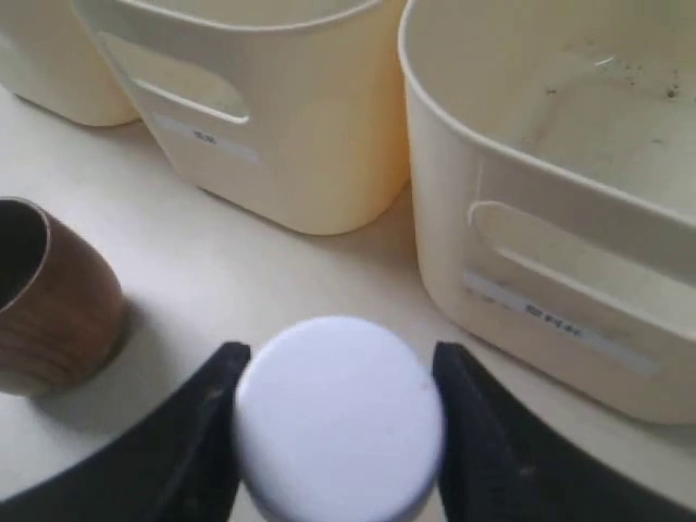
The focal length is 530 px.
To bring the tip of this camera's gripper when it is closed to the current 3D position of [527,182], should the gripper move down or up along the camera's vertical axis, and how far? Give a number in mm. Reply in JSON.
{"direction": "up", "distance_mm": 47}

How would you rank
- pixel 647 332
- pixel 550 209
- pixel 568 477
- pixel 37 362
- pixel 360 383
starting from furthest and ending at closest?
pixel 37 362, pixel 647 332, pixel 550 209, pixel 360 383, pixel 568 477

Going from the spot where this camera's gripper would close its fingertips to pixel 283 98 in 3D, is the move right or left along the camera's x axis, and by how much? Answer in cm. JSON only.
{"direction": "left", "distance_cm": 2.4}

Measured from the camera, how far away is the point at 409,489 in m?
0.086

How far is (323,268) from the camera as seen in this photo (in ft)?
0.956

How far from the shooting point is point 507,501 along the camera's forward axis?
0.063 metres

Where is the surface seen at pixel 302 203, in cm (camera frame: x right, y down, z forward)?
(-2.2, -1.7, 27.2)

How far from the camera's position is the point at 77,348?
9.41 inches

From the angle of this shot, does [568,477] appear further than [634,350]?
No

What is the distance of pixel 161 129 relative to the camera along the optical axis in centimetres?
28.3

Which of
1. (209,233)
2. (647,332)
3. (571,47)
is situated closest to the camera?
(647,332)

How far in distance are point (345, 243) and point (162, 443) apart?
22.5cm

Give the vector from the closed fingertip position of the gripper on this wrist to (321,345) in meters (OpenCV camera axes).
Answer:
(-0.004, -0.011, -0.018)

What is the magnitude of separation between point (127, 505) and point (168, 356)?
22.5cm

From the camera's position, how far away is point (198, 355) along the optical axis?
272 mm

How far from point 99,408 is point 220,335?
2.57 inches

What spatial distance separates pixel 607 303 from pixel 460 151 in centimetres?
6.8

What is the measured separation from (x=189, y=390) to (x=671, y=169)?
29.9cm

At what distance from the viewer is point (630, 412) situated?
226mm

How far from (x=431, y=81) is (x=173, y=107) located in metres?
0.121

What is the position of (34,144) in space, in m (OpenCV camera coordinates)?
(-0.215, -0.065, 0.373)

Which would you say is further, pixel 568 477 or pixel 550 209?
pixel 550 209

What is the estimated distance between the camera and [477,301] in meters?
0.222

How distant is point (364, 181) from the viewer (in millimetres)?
262

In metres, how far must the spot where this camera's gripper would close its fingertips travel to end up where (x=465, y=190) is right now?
0.074

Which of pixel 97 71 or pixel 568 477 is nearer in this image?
pixel 568 477

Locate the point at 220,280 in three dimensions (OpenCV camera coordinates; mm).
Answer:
(-69, 23, 295)
